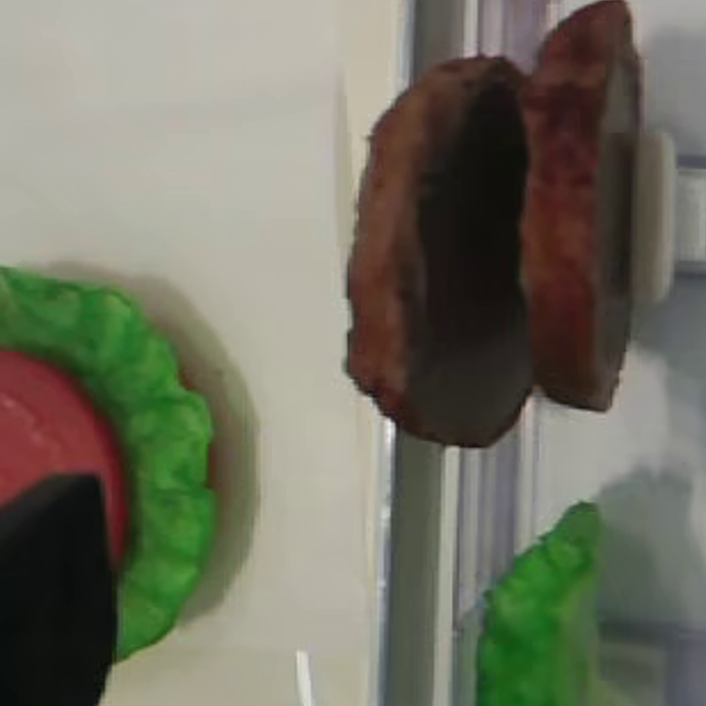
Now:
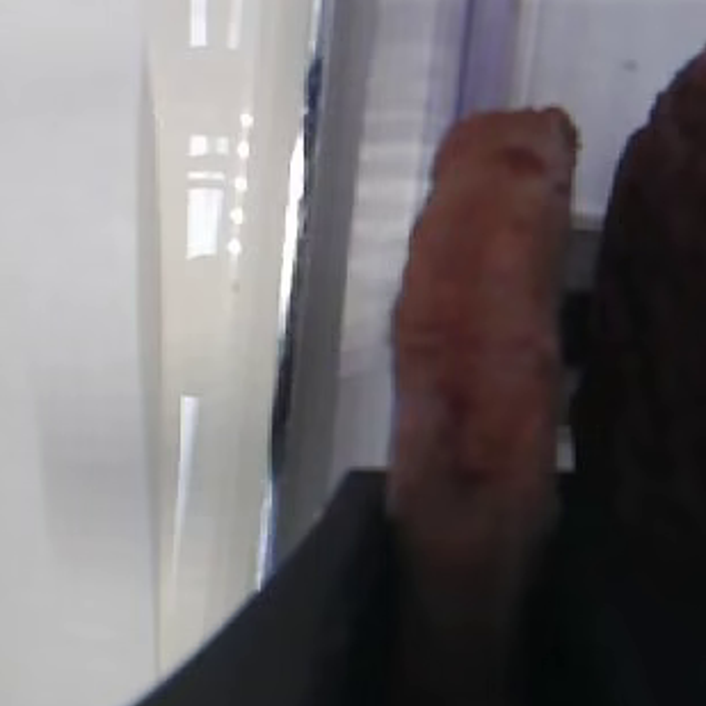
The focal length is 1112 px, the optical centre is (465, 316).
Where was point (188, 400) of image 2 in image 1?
hidden
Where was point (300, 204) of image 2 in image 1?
hidden
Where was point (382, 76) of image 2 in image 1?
hidden
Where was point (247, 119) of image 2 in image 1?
hidden
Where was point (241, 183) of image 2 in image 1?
hidden
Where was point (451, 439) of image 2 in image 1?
[380, 175]
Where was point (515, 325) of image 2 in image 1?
[413, 128]
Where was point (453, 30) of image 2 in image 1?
[508, 41]
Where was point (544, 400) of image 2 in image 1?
[424, 159]
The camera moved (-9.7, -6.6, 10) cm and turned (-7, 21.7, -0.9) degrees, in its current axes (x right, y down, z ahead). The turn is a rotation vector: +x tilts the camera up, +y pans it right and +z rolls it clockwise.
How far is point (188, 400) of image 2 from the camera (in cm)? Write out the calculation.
In image 1: hidden, so can't triangulate
Depth by eye ≈ 18.0 cm
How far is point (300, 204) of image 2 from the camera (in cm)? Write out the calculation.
In image 1: hidden, so can't triangulate
Depth by eye ≈ 17.7 cm
